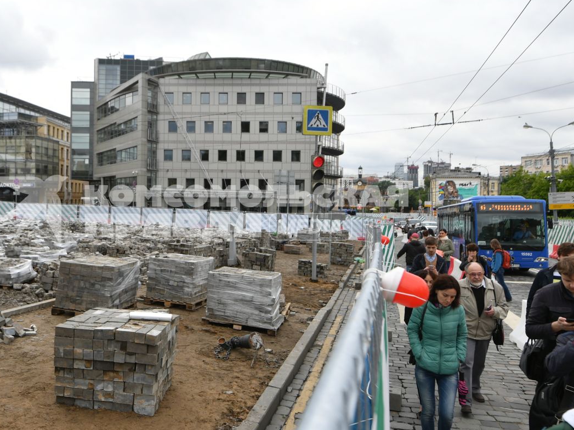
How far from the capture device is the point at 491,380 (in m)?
8.29

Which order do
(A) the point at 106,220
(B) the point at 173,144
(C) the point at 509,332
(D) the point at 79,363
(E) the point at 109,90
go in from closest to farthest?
(D) the point at 79,363 < (C) the point at 509,332 < (A) the point at 106,220 < (B) the point at 173,144 < (E) the point at 109,90

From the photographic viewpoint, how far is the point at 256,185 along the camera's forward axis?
56137 mm

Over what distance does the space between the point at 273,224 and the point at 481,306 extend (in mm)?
29387

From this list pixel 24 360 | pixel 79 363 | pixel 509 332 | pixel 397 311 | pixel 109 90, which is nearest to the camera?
pixel 79 363

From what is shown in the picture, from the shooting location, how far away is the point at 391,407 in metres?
6.71

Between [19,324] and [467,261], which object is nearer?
[19,324]

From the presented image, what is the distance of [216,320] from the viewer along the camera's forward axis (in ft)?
33.4

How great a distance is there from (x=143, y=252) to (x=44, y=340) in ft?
38.3

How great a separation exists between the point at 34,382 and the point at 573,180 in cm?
6327

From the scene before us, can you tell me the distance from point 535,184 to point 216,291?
2869 inches

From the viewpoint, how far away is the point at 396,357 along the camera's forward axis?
9.03 meters

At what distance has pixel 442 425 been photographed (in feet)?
18.5

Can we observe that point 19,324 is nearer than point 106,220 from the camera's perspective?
Yes

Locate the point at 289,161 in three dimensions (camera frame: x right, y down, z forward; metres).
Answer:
(-0.10, -6.18, 56.87)

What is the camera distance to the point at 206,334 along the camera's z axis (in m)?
9.58

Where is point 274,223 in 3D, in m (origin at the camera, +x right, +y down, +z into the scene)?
(-1.12, 0.59, 35.95)

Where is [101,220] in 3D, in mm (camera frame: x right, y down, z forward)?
(-14493, 423, 36000)

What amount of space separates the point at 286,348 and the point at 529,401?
3.71m

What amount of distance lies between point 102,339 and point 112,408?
90 centimetres

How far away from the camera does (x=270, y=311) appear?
392 inches

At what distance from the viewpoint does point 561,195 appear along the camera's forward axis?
34690 mm

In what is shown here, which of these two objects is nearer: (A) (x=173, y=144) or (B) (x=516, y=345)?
(B) (x=516, y=345)
